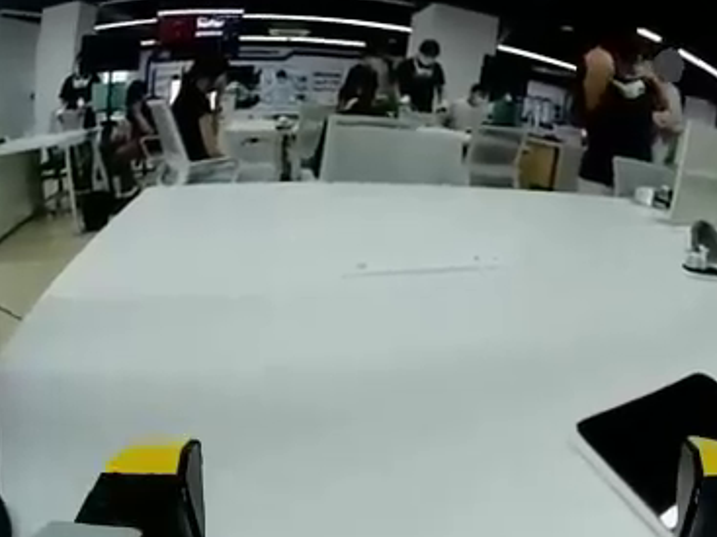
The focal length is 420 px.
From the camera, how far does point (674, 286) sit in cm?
64.8

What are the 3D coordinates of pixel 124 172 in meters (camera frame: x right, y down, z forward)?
(-2.172, -0.851, 3.261)

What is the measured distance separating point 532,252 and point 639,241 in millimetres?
407

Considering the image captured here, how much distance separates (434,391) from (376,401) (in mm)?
60

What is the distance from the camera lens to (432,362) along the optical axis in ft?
1.42

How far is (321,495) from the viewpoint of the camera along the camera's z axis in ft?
0.90

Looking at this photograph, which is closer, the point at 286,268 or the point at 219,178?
the point at 286,268

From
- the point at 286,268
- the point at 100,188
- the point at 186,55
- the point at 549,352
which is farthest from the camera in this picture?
the point at 100,188

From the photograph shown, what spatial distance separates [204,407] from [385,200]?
34.17 inches

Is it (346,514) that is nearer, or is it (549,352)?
(346,514)

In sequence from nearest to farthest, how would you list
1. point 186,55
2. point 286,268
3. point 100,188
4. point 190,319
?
point 190,319, point 286,268, point 186,55, point 100,188

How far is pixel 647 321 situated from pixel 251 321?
0.57 metres

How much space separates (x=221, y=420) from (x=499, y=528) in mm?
247

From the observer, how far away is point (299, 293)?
0.58 meters

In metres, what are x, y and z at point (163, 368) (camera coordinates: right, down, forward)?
(-0.217, 0.105, 0.406)

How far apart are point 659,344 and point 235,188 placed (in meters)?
1.17

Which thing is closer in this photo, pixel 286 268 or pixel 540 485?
pixel 540 485

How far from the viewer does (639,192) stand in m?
1.32

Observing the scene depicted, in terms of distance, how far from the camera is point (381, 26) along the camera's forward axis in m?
4.80

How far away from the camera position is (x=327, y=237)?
824 millimetres

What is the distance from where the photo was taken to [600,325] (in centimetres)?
50.6

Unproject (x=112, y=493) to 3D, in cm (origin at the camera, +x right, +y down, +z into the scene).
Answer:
(-6.0, 5.0, 7.3)

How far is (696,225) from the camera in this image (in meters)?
0.79
